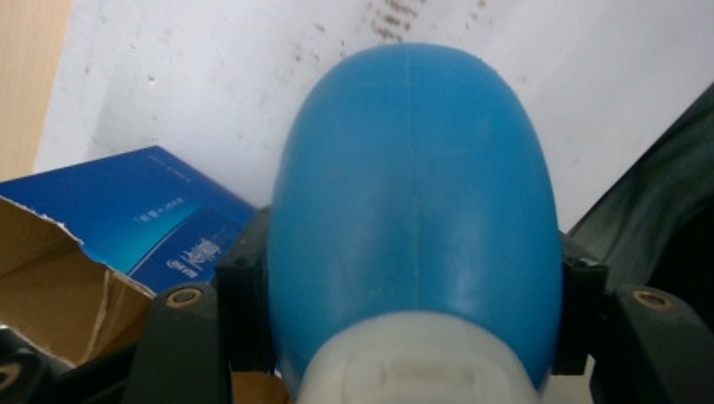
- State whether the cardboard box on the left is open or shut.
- The cardboard box is open.
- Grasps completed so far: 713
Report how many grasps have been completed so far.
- So far, 713 grasps have been completed.
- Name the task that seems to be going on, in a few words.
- Picking up or moving a blue bottle
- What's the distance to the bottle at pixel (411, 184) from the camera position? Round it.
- Approximately 7 cm.
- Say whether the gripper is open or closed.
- The gripper is closed around a blue object with a white end.
